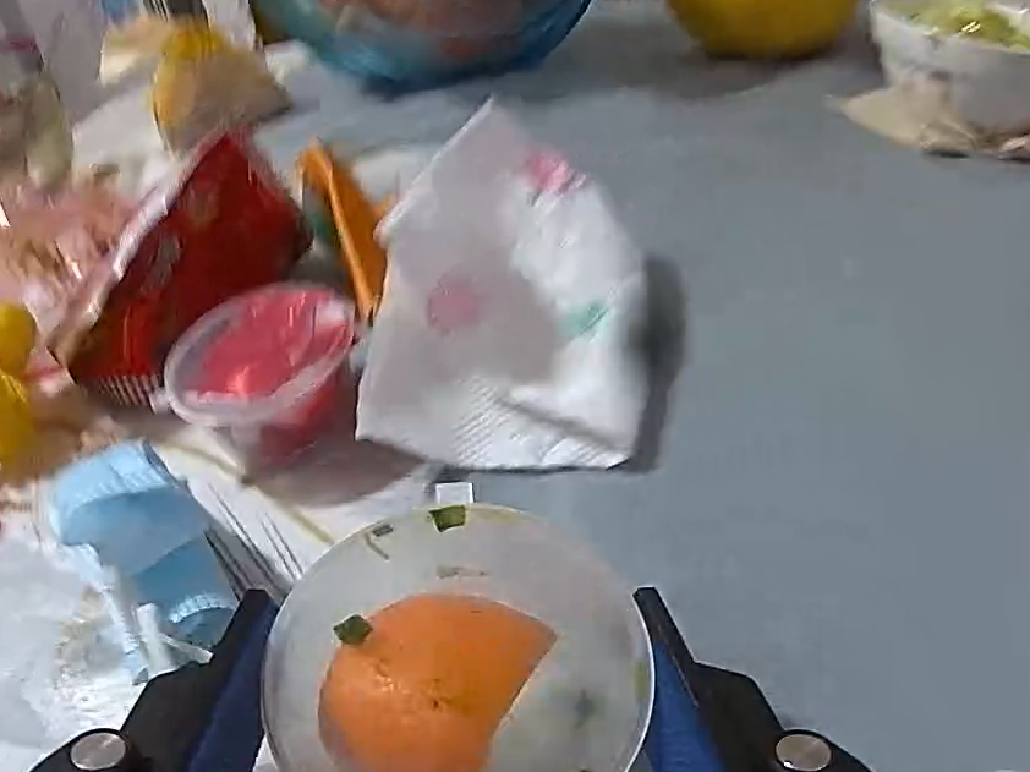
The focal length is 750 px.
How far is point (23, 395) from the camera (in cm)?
24.4
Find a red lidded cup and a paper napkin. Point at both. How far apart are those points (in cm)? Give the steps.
Red lidded cup: pixel (263, 361), depth ≈ 21.0 cm
Paper napkin: pixel (514, 318), depth ≈ 20.5 cm
Gap across the image ≈ 7.2 cm
Depth gap = 21.0 − 20.5 = 0.5 cm
Straight-line distance = √(gap across the image² + depth gap²) = √(7.2² + 0.5²) = 7.2 cm
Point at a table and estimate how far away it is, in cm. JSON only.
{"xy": [881, 441], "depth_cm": 17.6}
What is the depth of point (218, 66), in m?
0.480
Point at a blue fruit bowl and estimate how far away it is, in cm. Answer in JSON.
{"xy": [440, 12], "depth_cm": 40.7}
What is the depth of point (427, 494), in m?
0.194
